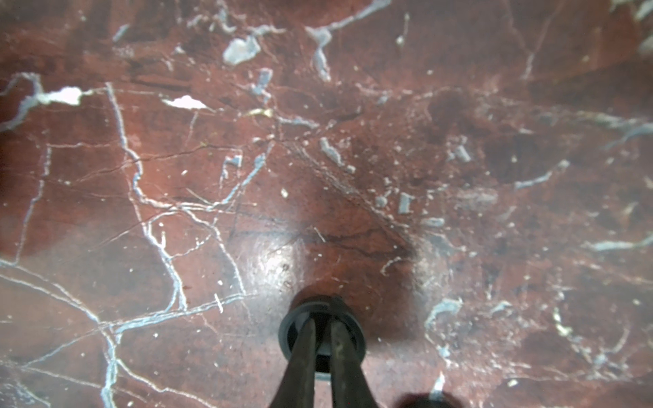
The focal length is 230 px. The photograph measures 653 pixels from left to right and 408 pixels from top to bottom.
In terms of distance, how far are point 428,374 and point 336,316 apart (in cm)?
4.7

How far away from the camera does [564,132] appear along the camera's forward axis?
0.071m

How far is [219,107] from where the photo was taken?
0.084m

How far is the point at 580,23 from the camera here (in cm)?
6.4

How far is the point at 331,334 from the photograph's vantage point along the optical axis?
8.5 centimetres

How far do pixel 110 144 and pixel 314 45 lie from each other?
8.9 cm

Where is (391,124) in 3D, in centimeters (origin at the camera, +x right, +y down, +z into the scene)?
(2.4, -2.4, 7.7)

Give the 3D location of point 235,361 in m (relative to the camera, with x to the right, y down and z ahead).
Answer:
(-0.041, 0.073, 0.111)

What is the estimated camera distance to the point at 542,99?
0.228ft

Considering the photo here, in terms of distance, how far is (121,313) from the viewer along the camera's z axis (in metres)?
0.114

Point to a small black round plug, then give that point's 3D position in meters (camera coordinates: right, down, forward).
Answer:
[320,307], at (0.000, 0.040, 0.094)

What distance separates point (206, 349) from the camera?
112 millimetres

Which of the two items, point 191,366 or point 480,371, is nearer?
point 480,371

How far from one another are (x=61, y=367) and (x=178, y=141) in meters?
0.149

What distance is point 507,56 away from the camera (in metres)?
0.068

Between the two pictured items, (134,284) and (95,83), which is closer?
(95,83)

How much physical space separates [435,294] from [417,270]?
0.039 ft

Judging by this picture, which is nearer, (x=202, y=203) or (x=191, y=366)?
(x=202, y=203)
